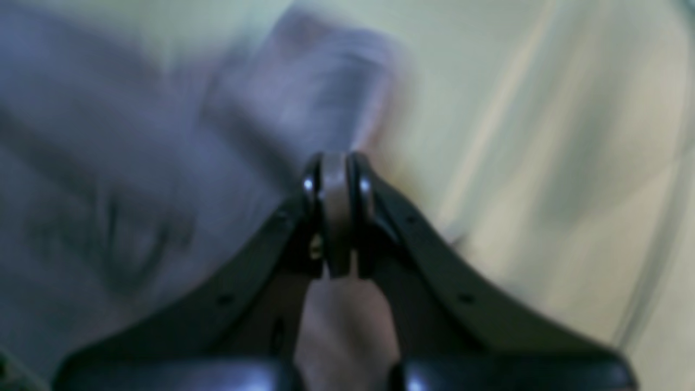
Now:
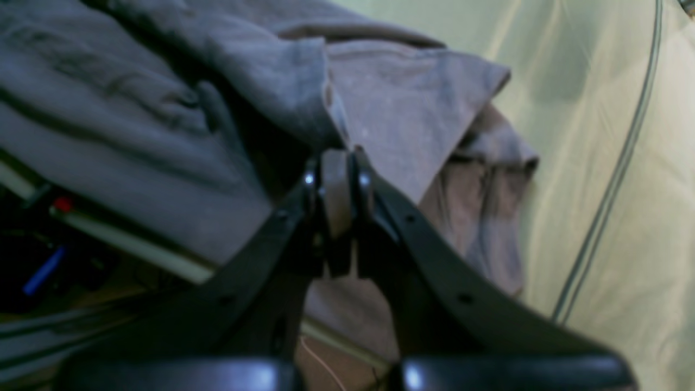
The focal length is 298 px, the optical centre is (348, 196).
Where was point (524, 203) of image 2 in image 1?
hidden
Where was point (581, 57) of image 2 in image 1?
[593, 171]
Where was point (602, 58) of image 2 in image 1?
[620, 173]
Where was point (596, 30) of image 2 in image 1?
[617, 133]
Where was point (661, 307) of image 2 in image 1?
out of view
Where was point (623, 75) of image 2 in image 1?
[644, 197]
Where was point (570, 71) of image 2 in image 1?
[576, 190]
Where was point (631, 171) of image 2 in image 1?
[638, 327]
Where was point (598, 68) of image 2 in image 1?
[613, 187]
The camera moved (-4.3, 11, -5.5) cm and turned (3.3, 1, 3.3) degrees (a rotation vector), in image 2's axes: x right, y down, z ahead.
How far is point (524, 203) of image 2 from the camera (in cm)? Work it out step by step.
In image 1: hidden, so can't triangulate
Estimated depth ≈ 23.7 cm
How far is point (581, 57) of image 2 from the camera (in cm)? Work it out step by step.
In image 1: (593, 171)
Lens distortion: small
Without the rotation = (593, 171) rotated by (-3.3, -1, -3.3) degrees = (582, 175)
Shift in y = 175 - 57 = 118 px
Pixels from centre = 175 - 196 = -21 px
Depth = (focal length * move down - pixels from centre * move ahead) / shift = (298 * 11 - (-21) * (-5.5)) / 118 = (3278 - 115.5) / 118 = 3162.5 / 118 = 26.8 cm
